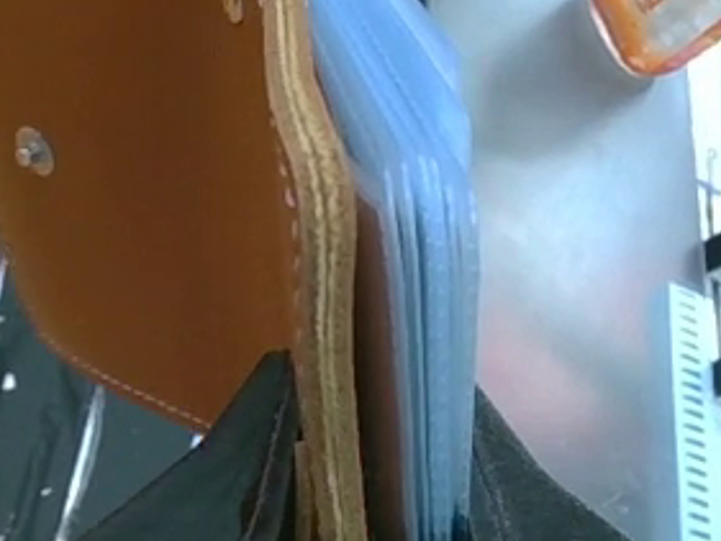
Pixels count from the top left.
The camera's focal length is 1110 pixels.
Input: Please report the distance between the lens and point (701, 324).
A: 15.9 inches
B: 22.8 inches
C: 32.8 inches
Output: C
Input: What distance separates point (363, 103) from the camera?
A: 8.2 inches
B: 1.1 inches
C: 2.2 inches
D: 4.2 inches
Output: D
Input: Let me know the depth of point (591, 39).
A: 35.6 inches
B: 76.2 inches
Output: A
Input: Is point (363, 447) nearer the camera than point (578, 165) is?
A: No
B: Yes
Output: B
Input: what is distance of point (363, 157) to the camera
A: 4.0 inches
B: 0.4 inches
C: 0.8 inches
D: 1.8 inches
Output: A
Input: Find the distance between point (396, 14) and the camera.
A: 4.7 inches
B: 6.8 inches
Output: A
Input: Judging from the image, how far is point (578, 165) from point (591, 39)?
A: 3.7 inches
B: 2.4 inches
C: 5.5 inches
D: 8.2 inches
Output: C
